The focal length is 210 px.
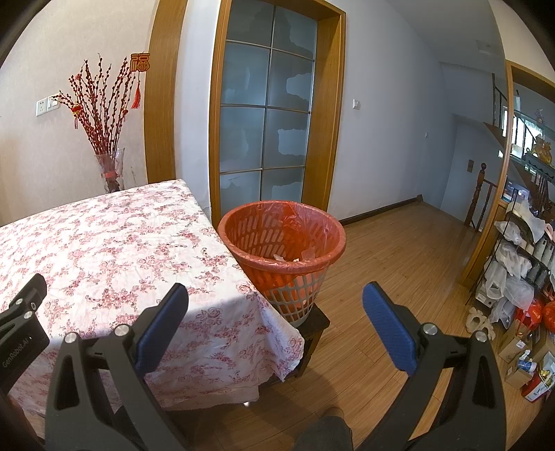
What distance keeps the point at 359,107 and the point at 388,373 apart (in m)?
1.989

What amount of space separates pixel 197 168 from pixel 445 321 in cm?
191.6

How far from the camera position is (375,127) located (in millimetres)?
1818

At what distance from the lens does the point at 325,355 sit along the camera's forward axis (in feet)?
2.966

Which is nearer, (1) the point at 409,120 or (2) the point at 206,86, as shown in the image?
(2) the point at 206,86

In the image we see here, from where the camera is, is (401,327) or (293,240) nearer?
(401,327)

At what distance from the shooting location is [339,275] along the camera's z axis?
1469 millimetres

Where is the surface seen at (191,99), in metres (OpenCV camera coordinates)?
(-0.443, -0.670, 0.916)

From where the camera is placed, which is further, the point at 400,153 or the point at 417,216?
the point at 417,216

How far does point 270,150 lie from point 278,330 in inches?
61.64

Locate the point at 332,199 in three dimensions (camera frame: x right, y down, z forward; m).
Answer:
(0.513, -0.246, 1.898)

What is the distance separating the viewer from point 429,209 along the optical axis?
3.049 m

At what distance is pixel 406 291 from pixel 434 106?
10.677 feet

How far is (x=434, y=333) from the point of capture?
0.188 ft

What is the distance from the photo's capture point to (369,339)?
0.975 metres

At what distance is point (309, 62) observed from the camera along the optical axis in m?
1.423

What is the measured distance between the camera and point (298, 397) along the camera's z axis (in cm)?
70.2

